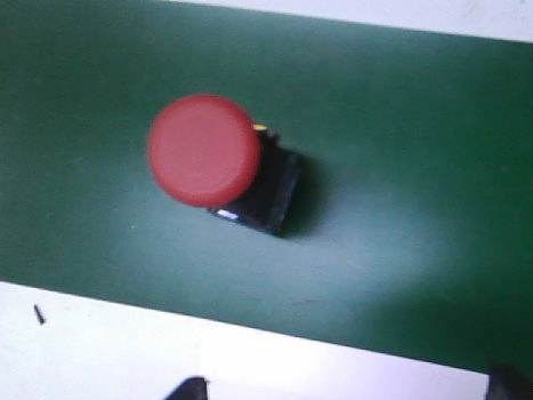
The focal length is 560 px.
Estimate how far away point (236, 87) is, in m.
0.27
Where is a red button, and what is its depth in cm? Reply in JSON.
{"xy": [203, 151], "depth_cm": 15.6}
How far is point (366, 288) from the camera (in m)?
0.25
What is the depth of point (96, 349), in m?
0.34
